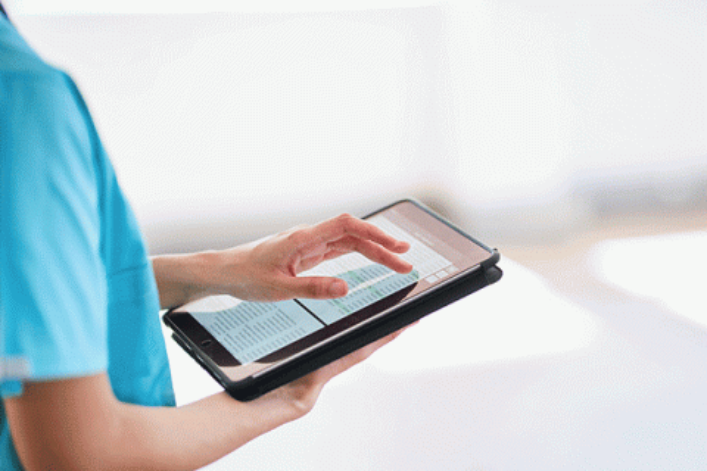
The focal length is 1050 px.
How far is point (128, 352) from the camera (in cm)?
64.6
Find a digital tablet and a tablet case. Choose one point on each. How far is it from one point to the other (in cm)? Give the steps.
Digital tablet: pixel (335, 321), depth: about 74.4 cm
Tablet case: pixel (358, 336), depth: about 73.4 cm
Difference in the image plane: about 1.9 cm
Depth difference = 74.4 - 73.4 = 1.0 cm
Straight-line distance = sqrt(difference in the image plane^2 + depth difference^2) = sqrt(1.9^2 + 1.0^2) = 2.1 cm
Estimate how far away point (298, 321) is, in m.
0.751
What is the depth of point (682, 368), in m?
0.963
